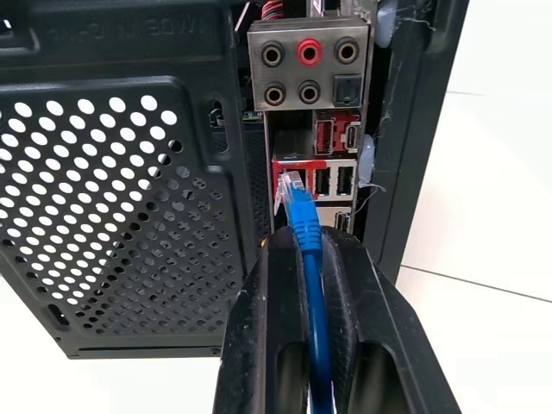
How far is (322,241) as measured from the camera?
87 mm

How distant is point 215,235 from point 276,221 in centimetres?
2.7

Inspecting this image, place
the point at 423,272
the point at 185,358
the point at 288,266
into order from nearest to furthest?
the point at 288,266 < the point at 185,358 < the point at 423,272

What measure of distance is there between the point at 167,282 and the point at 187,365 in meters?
0.069

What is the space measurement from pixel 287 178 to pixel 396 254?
6.4 centimetres

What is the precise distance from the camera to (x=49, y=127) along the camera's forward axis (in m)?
0.113

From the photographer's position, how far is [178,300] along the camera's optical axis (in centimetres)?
17.0

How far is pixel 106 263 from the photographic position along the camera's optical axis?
0.155 metres

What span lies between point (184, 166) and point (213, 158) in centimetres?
1.1

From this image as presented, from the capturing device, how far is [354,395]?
6.2 cm

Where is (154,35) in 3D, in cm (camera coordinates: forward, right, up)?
(9.7, -3.4, 4.9)

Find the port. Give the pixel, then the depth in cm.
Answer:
(301, 175), 12.8 cm

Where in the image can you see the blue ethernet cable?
(304,226)

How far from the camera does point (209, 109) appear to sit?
0.112m

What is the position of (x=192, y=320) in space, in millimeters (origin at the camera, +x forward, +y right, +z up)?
(180, -42, -59)

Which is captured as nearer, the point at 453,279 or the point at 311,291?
the point at 311,291

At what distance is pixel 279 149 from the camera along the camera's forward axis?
0.126 metres

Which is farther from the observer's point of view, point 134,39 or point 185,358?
point 185,358

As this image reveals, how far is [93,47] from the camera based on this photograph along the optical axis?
0.099m
